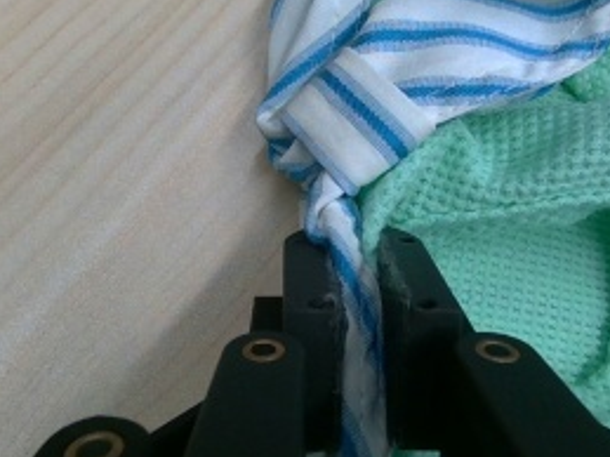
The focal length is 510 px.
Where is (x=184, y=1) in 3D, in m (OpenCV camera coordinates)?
(-0.031, -0.059, 0.133)

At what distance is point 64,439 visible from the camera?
0.186 feet

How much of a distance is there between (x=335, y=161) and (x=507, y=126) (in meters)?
0.034

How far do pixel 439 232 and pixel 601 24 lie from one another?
4.5cm

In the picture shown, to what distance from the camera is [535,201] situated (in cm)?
8.9

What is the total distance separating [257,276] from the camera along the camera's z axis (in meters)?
0.113

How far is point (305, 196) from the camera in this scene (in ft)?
0.350

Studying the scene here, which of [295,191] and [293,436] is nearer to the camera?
[293,436]

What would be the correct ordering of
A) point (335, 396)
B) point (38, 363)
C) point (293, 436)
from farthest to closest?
1. point (38, 363)
2. point (335, 396)
3. point (293, 436)

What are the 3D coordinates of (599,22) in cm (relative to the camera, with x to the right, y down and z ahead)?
(5.1, -3.5, 8.8)

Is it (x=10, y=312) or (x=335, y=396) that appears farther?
(x=10, y=312)

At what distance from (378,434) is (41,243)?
79 millimetres

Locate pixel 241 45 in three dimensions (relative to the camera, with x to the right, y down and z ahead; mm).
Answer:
(-16, -47, 132)

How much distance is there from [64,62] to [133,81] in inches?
0.66

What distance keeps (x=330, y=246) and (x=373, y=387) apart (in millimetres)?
25

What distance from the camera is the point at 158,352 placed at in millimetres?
105

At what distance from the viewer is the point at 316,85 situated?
92mm

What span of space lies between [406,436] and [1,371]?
0.078 m

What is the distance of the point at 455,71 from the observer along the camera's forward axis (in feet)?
0.290

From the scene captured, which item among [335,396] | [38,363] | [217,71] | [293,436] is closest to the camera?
[293,436]

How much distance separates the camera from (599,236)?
0.102 metres

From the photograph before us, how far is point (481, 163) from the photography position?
0.092m

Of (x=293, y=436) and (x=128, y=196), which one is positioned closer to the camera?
(x=293, y=436)
